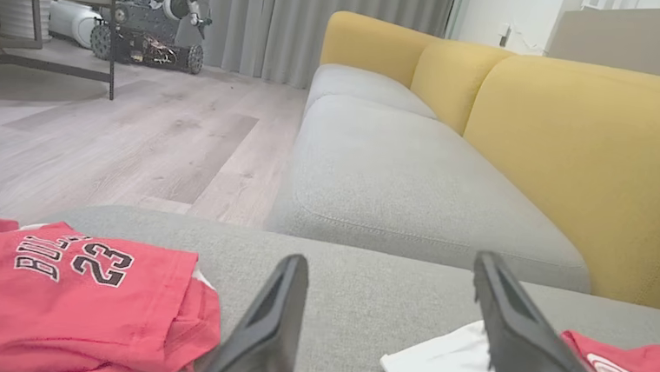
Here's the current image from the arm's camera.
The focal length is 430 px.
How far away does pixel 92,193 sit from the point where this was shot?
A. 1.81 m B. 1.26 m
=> B
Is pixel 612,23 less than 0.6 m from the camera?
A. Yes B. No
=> B
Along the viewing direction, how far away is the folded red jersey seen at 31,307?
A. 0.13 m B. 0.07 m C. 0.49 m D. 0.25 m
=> D
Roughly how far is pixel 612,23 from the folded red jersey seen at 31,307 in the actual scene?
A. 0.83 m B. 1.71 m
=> B
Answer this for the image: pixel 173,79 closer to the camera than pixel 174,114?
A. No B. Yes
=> A
